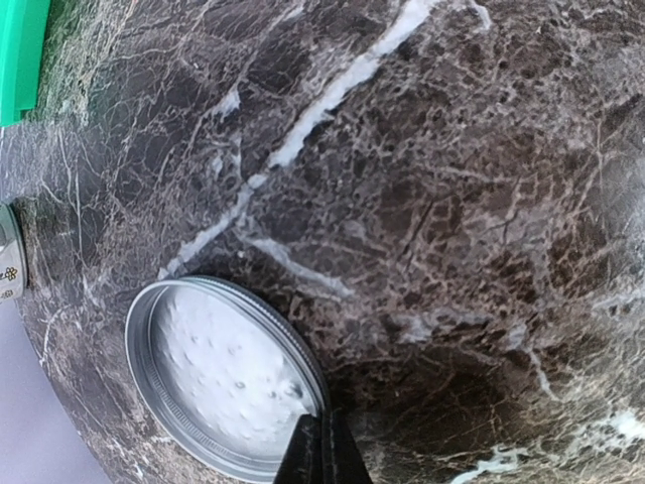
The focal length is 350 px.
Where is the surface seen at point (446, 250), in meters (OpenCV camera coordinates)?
(0.031, 0.002, 0.076)

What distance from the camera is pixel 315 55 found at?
79mm

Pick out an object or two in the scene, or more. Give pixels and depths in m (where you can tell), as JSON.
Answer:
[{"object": "green bins", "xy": [17, 49]}, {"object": "metal lid", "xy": [217, 379], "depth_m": 0.119}]

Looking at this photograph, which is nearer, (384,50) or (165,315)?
(384,50)

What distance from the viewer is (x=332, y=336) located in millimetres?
96

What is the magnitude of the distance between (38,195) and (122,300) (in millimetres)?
113

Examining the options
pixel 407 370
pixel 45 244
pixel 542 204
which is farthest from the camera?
pixel 45 244

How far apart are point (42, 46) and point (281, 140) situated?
199 mm

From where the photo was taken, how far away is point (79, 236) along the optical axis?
0.15 m

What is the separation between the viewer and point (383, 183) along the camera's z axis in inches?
3.14

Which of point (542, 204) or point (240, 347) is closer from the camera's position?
point (542, 204)

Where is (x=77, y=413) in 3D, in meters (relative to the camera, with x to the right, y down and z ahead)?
(-0.226, 0.163, 0.249)

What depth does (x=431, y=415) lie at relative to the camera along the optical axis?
87mm

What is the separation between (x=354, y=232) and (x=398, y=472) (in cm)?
8.2

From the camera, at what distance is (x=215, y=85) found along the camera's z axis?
3.74 inches

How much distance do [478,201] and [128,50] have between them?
0.445 feet

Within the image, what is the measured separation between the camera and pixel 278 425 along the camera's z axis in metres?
0.11

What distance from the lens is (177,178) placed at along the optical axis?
0.11 m
